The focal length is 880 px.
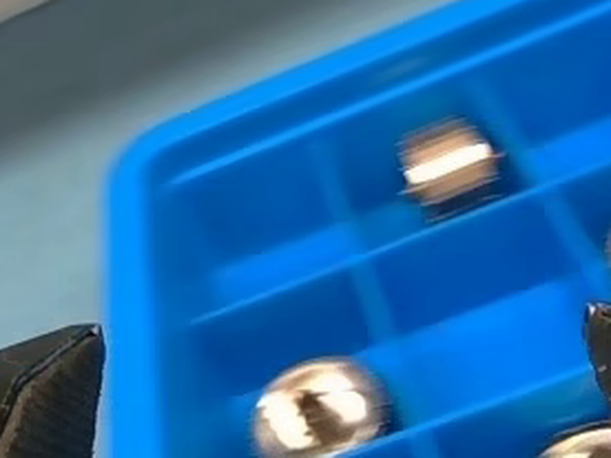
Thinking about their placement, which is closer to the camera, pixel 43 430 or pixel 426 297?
pixel 43 430

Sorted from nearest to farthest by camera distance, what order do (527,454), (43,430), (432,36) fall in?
(43,430)
(527,454)
(432,36)

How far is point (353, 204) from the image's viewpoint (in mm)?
272

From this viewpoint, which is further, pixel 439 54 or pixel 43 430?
pixel 439 54

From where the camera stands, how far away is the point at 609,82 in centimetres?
26.5

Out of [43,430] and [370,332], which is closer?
[43,430]

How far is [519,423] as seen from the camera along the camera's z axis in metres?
0.190

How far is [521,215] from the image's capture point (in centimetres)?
22.8

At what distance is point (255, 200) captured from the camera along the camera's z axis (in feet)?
0.887

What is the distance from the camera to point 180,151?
26.1cm

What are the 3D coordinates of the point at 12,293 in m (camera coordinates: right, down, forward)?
(-0.112, 0.025, 0.329)

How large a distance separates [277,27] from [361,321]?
0.201 metres

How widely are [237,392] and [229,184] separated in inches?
2.53

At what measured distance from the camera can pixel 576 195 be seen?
22.7cm

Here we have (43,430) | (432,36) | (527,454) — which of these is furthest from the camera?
(432,36)

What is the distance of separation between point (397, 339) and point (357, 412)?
38 mm

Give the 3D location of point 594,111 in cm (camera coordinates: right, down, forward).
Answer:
(8.7, -3.6, 26.9)

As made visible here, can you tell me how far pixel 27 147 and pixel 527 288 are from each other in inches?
9.92

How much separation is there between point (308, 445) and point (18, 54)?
13.26 inches

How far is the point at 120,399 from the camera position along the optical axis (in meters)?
0.195

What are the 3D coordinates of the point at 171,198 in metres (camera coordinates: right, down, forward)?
(-0.041, -0.009, 0.263)

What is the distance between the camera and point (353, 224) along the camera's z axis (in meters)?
0.272

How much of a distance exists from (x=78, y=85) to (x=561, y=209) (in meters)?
0.273
